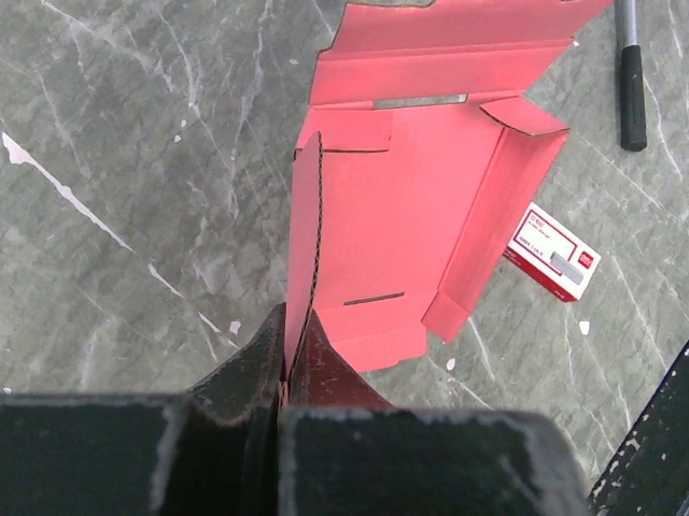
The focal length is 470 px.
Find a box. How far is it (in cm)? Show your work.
Location: (547, 252)
Endpoints: (534, 278), (570, 231)
Span in pixels = √((570 - 534)² + (278 - 231)²) = 59 px
True span ≈ 4.1 cm
Distance from the camera = focal length · true span / span in pixels = 470 · 4.1 / 59 = 32.7 cm
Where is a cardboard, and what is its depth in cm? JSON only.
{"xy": [423, 172], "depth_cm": 17.7}
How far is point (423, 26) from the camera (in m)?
0.13
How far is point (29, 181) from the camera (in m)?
0.27
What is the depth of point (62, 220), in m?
0.27
